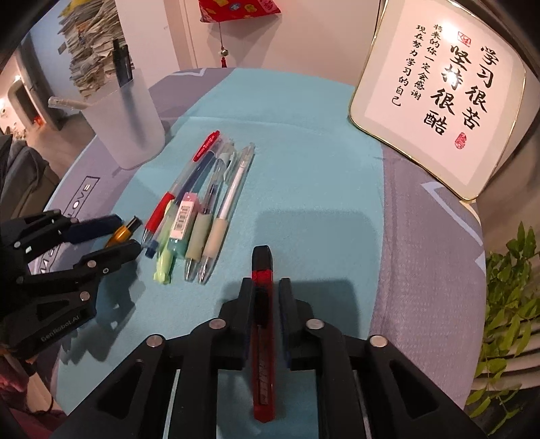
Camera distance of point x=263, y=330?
around 11.9 cm
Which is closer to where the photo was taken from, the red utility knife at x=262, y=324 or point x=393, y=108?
the red utility knife at x=262, y=324
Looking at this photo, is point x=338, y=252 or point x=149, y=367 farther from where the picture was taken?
point x=338, y=252
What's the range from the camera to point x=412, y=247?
around 14.7 cm
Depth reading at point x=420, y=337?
around 11.4 cm
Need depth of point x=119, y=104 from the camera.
around 12.7 cm
